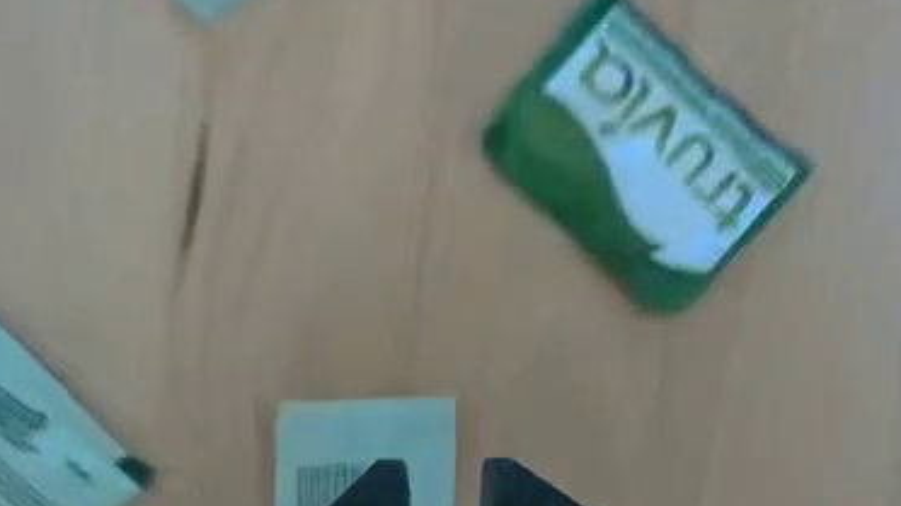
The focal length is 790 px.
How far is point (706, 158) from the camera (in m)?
0.15
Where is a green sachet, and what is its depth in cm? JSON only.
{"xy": [647, 151], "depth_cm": 14.5}
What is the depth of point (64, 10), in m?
0.14
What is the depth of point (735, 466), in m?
0.15
